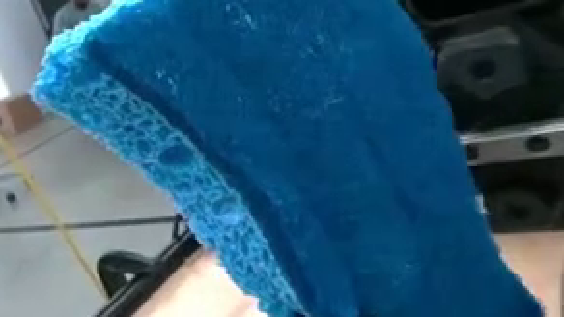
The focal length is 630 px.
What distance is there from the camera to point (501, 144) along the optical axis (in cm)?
18.7

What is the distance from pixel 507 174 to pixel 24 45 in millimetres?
6149

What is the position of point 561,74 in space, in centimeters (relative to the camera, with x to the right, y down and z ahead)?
(8.0, -2.4, 18.3)

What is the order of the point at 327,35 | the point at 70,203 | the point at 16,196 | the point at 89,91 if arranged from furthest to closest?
the point at 16,196
the point at 70,203
the point at 327,35
the point at 89,91

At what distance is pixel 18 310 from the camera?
265.6cm

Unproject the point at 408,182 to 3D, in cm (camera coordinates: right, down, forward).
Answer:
(2.5, 0.5, 12.4)

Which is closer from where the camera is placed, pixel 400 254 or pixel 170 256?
pixel 400 254

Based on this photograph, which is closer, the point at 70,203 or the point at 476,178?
the point at 476,178

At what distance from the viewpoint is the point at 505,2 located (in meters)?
0.189

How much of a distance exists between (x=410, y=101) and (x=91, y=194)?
3950 millimetres

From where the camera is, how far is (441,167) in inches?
5.06

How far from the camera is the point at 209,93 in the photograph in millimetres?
104

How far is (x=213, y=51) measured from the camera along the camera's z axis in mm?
105

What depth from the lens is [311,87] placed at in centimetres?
11.5

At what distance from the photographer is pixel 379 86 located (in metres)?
0.123

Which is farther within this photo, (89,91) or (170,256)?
(170,256)

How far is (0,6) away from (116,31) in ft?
20.098

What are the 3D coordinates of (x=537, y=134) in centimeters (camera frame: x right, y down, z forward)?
(7.3, -0.7, 18.1)

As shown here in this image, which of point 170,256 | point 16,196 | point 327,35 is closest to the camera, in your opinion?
point 327,35

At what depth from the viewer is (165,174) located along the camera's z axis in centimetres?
10.5

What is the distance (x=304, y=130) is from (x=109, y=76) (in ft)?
0.119

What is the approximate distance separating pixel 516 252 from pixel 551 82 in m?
0.350
